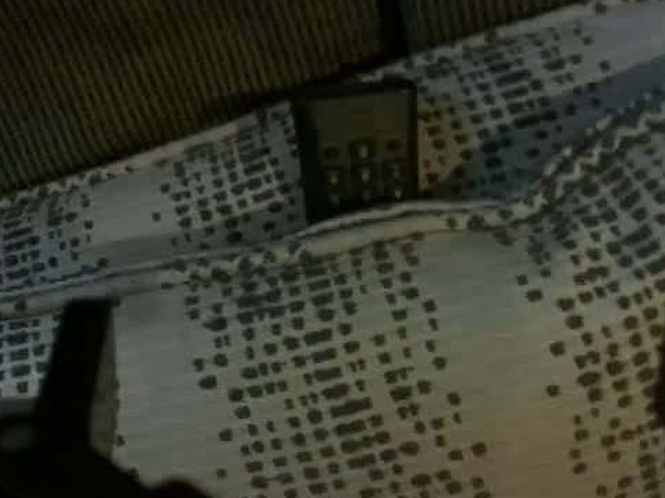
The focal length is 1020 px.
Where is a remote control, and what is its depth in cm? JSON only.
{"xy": [356, 145], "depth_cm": 42.2}
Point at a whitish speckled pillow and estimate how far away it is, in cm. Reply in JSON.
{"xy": [334, 388], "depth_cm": 35.5}
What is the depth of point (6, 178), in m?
0.519
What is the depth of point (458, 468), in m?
0.353
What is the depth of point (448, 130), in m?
0.434
